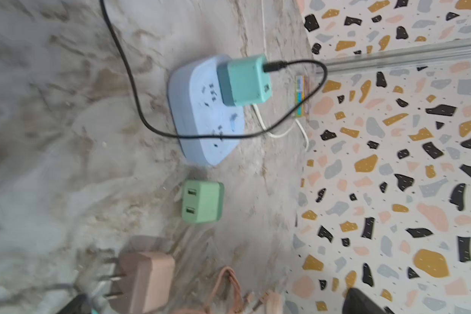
**Scanning the photo from top to bottom, which of the green adapter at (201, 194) or the teal charger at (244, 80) would you reach last? Return JSON.**
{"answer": "the green adapter"}

**If the photo were flipped upside down, which of the green adapter or the teal charger would end up nearer the bottom edge? Return JSON.**
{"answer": "the teal charger"}

